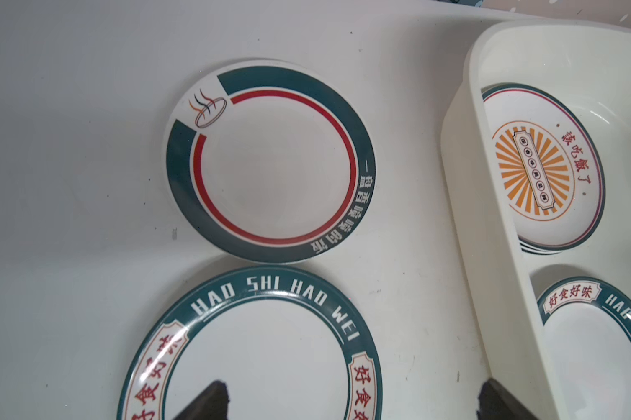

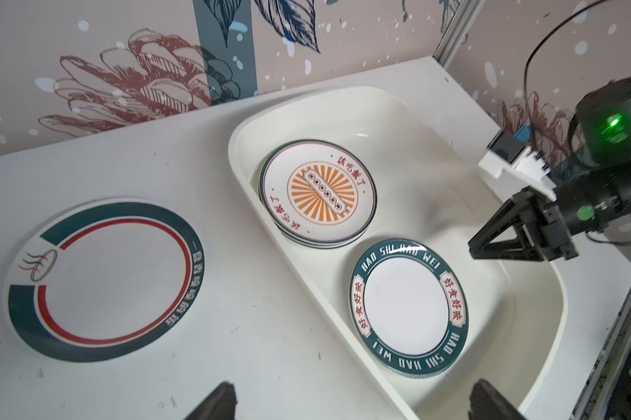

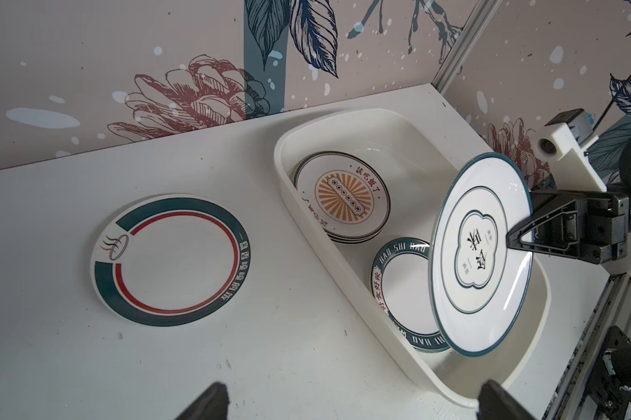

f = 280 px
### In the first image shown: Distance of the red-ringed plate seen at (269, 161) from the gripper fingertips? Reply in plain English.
The fingertips are 0.212 meters from the red-ringed plate seen at (269, 161).

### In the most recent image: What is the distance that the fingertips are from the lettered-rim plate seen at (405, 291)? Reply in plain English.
About 0.389 meters from the lettered-rim plate seen at (405, 291).

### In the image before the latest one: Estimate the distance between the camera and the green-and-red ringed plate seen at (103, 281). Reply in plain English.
Roughly 0.319 meters from the viewpoint.

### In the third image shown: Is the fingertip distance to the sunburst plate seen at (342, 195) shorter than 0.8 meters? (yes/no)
yes

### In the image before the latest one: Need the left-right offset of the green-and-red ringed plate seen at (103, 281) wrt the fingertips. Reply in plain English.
Should be 0.278 meters left.

